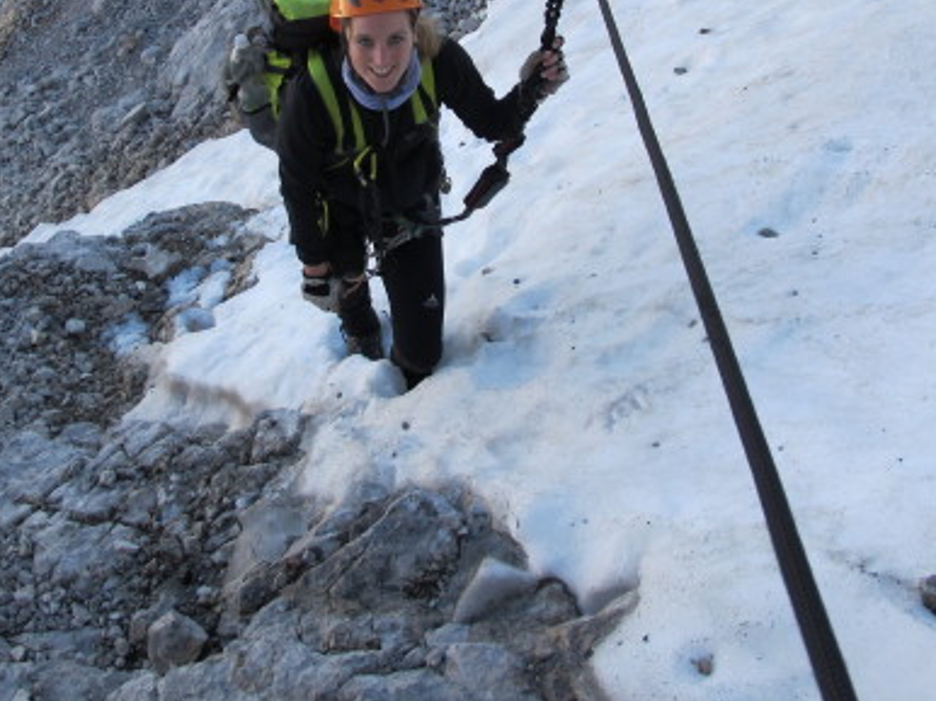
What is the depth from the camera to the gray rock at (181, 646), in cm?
357.6
